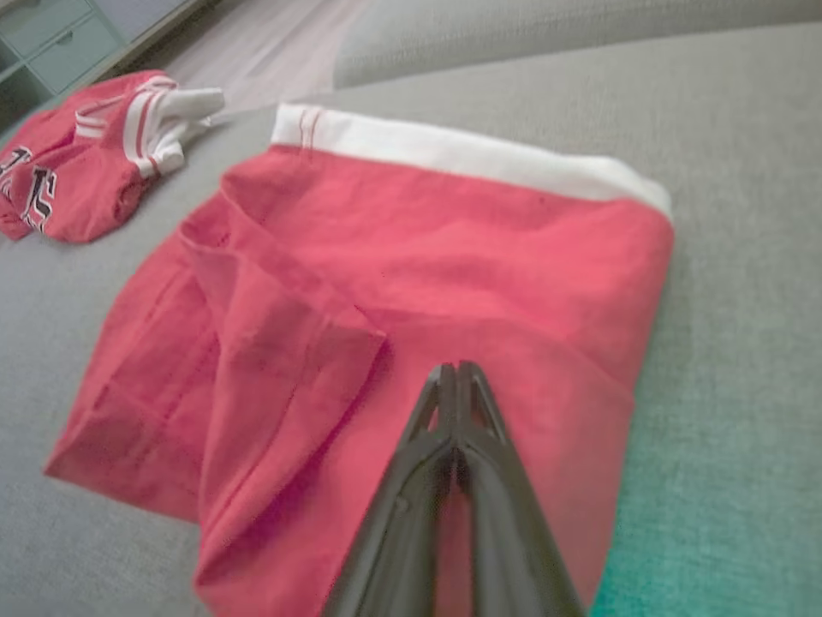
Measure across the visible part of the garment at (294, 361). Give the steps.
Actual span ≈ 15.8 cm
Edges: (105, 321), (626, 431)
Span in pixels = sqrt((626 - 105)^2 + (431 - 321)^2) = 532 px
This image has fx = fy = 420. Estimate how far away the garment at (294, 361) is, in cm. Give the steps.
Distance from the camera = focal length * actual span / span in pixels = 420 * 15.8 / 532 = 12.5 cm
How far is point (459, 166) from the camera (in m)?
0.148
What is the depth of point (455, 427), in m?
0.082
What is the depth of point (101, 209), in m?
0.290
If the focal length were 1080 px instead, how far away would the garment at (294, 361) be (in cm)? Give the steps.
Distance from the camera = focal length * actual span / span in pixels = 1080 * 15.8 / 532 = 32.1 cm
